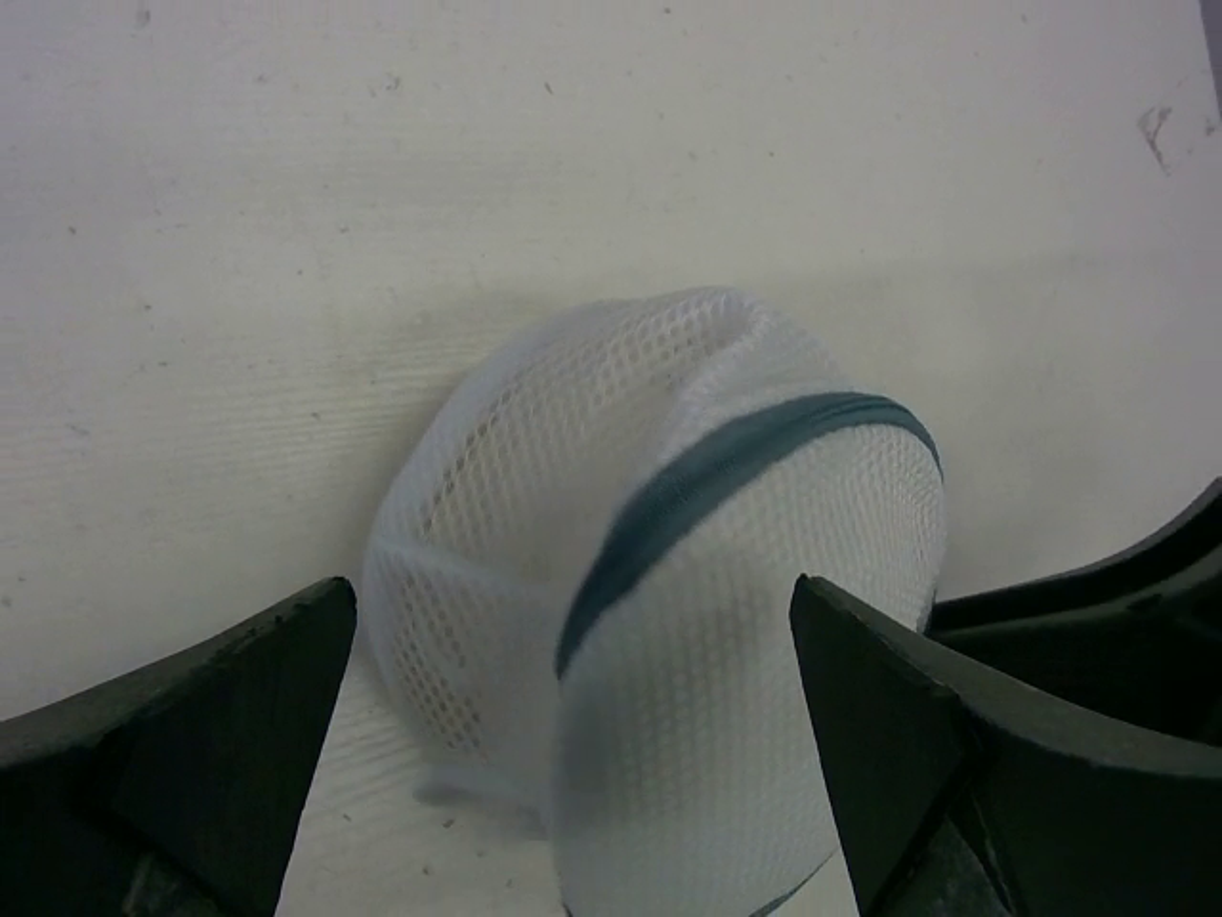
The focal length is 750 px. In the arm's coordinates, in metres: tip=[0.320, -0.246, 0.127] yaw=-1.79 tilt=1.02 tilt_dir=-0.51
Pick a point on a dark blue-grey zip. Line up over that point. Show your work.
Dark blue-grey zip: at (736, 453)
Spot straight below the gripper: (576, 586)
Offset right in the picture ~ 0.032 m
Offset up in the picture ~ 0.029 m
Picture right, in the arm's axes = (cos(yaw), sin(yaw)) = (cos(-1.79), sin(-1.79)) = (-0.217, -0.976)
Picture up, in the arm's axes = (-sin(yaw), cos(yaw)) = (0.976, -0.217)
Move = offset right * picture right + offset up * picture up = 0.032 * (-0.217, -0.976) + 0.029 * (0.976, -0.217) = (0.021, -0.038) m
New position = tip + move = (0.320, -0.246) + (0.021, -0.038) = (0.341, -0.284) m
Length of the move = sqrt(0.021**2 + (-0.038)**2) = 0.043 m
Lined up before moving (within 0.02 m)? 0.043 >= 0.02, so no
